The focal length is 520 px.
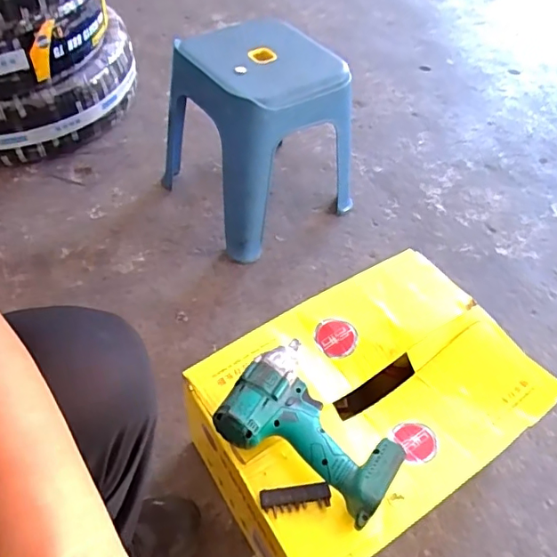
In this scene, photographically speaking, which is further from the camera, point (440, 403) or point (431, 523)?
point (431, 523)

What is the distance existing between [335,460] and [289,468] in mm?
68

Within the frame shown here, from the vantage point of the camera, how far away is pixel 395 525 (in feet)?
1.760

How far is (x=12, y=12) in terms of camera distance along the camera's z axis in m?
0.968

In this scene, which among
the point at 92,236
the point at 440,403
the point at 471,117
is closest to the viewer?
the point at 440,403

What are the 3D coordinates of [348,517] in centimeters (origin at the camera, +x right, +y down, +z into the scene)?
(7.2, 24.5, 53.0)

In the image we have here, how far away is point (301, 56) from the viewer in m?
0.913

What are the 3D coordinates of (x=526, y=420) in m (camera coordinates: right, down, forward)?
(0.297, 0.170, 0.619)

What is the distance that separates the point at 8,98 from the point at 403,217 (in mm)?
862

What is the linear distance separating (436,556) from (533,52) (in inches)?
59.30

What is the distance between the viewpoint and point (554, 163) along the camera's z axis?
1.267m

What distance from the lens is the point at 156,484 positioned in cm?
72.8

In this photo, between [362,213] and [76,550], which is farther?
[362,213]

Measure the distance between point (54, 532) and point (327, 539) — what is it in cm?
38.6

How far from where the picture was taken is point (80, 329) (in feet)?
1.160

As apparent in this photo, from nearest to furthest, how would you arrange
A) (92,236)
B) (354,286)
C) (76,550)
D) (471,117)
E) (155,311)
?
(76,550) → (354,286) → (155,311) → (92,236) → (471,117)

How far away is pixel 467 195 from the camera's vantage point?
1.178m

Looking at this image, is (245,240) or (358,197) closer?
(245,240)

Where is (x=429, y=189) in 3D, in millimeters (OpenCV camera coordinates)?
(345, -203, 1182)

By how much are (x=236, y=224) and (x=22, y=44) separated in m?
0.567

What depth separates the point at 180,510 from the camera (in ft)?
2.179

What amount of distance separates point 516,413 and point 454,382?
78mm

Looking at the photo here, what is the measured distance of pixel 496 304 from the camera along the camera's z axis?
989mm
